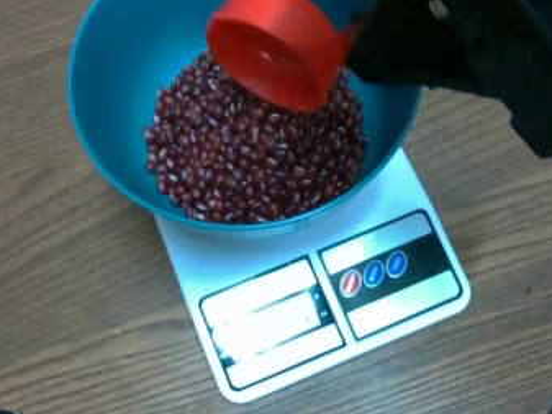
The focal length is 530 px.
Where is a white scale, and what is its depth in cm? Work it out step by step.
Location: (308, 292)
Edge pixels: (193, 313), (438, 217)
Apparent size = √((438 − 193)² + (313 − 217)²) = 263 px
Actual size ≈ 15.1 cm
Depth = focal length × actual size ÷ apparent size = 530 × 15.1 ÷ 263 = 30.4 cm
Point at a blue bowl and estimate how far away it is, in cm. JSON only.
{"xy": [141, 33], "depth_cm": 29.0}
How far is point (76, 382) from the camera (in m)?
0.310
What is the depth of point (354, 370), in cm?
30.6
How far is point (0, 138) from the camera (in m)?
0.360
